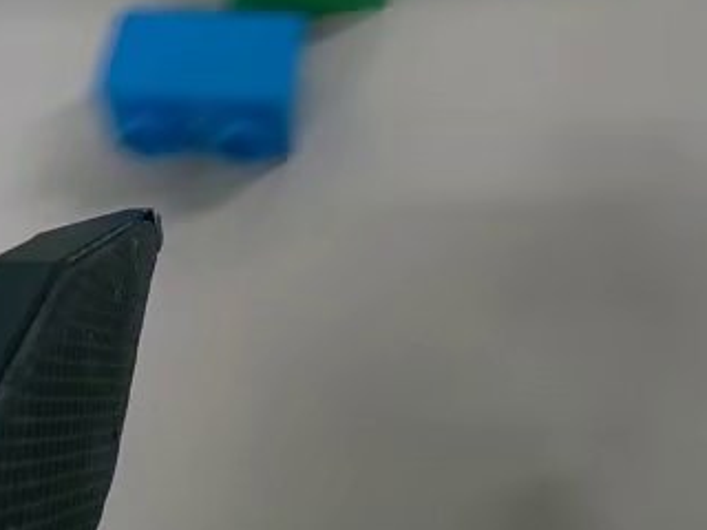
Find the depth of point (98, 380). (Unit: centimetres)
Close to 8.4 cm.

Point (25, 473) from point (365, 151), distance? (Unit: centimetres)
It comes to 8.9 cm.

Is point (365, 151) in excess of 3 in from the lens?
Yes

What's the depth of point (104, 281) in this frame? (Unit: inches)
Close to 3.4 in.

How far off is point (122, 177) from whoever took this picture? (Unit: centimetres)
Depth: 14.3 cm.

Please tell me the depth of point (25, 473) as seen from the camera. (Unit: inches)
About 2.7 in.

